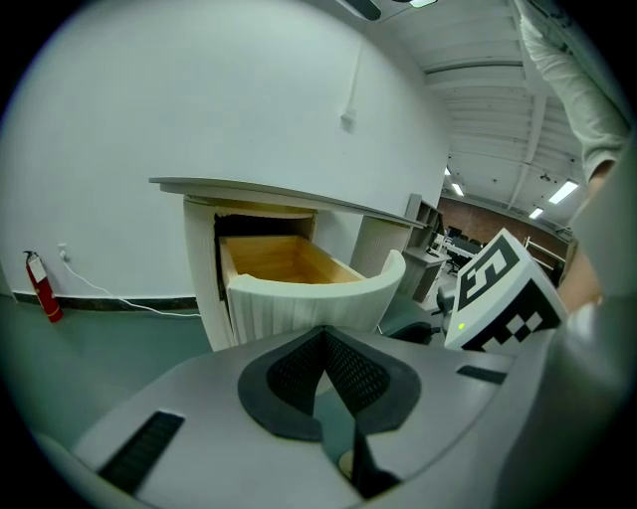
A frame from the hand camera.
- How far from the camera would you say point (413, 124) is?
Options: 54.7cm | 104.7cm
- 104.7cm
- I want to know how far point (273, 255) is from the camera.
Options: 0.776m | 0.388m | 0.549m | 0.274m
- 0.388m
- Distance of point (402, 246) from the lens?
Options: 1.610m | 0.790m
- 0.790m
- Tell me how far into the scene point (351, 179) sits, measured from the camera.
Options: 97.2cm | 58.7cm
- 97.2cm
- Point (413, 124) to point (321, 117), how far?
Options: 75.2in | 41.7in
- 41.7in
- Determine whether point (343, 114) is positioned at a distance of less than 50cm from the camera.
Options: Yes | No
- No
